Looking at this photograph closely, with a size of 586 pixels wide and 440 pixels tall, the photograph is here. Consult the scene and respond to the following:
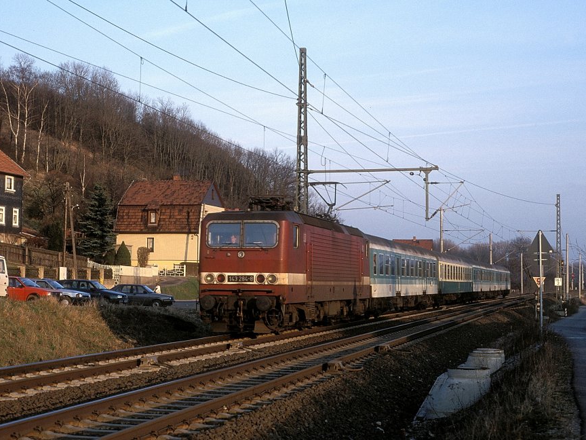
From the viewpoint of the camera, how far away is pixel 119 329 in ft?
61.6

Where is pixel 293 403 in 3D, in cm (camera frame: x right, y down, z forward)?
(0, 260, 1015)

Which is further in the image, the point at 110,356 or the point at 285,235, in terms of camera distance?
the point at 285,235

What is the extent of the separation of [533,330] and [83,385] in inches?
540

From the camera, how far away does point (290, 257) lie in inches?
725

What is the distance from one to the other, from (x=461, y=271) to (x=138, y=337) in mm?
31872

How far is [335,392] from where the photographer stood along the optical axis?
11.4 meters

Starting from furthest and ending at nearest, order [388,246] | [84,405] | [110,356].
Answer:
1. [388,246]
2. [110,356]
3. [84,405]

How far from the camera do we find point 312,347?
53.7 feet

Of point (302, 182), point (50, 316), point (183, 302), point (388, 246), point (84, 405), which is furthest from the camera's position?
point (183, 302)

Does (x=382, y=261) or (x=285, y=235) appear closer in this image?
(x=285, y=235)

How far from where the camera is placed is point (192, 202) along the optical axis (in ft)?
220

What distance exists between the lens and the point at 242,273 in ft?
60.4

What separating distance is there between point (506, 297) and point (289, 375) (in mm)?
62363

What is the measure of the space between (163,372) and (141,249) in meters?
53.5

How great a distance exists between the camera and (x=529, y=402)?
32.0 ft

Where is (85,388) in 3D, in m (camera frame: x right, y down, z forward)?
(-3.19, 2.57, 10.94)

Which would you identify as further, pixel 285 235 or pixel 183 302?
pixel 183 302

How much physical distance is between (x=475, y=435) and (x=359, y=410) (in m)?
2.73

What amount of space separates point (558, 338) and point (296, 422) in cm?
1288

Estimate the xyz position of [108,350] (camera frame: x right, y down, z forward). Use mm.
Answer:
(-4393, 3087, 16959)

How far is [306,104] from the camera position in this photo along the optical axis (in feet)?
85.9

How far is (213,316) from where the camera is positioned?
18.4m
